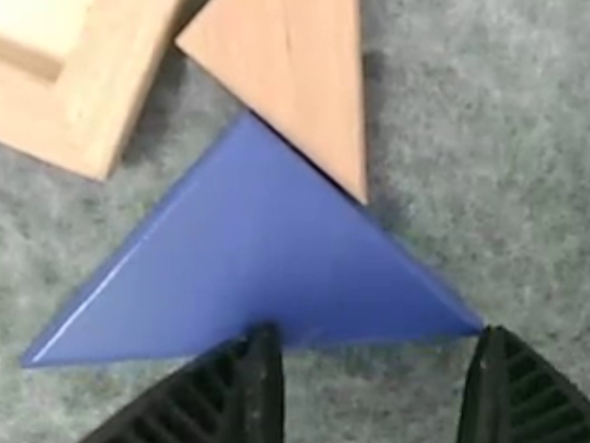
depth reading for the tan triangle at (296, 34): 11 cm.
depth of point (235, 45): 11 cm.
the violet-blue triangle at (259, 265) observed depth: 12 cm.
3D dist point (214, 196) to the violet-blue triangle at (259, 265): 1 cm.
